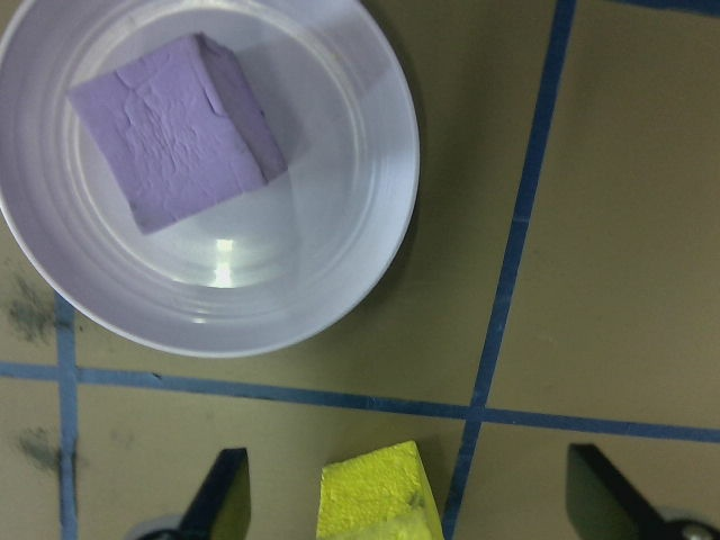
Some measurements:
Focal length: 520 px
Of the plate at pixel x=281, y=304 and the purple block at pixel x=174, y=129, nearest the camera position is the purple block.
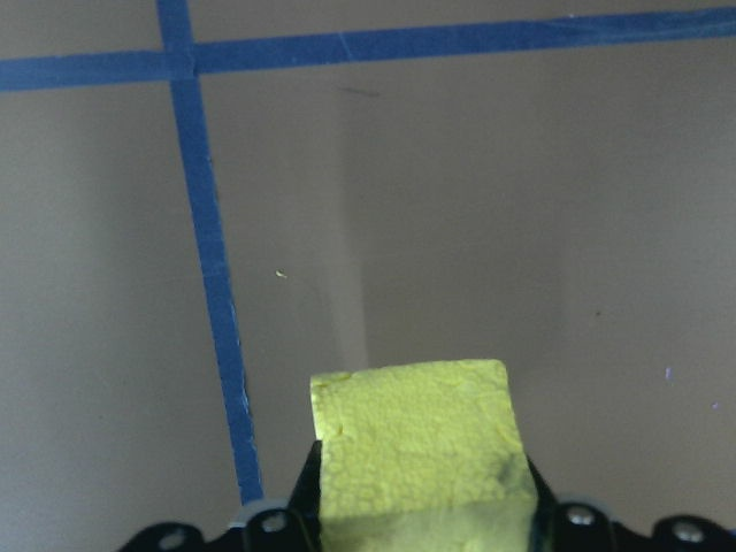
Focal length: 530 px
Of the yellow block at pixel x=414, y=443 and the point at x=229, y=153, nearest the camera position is the yellow block at pixel x=414, y=443.
